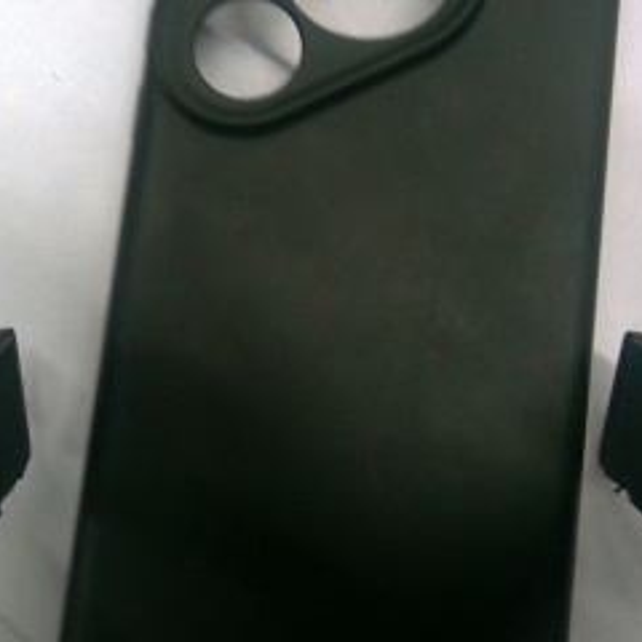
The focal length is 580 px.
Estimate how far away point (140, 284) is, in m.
0.10
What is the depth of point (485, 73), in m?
0.09
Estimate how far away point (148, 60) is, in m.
0.10
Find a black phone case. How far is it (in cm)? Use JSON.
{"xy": [362, 333], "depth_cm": 8.6}
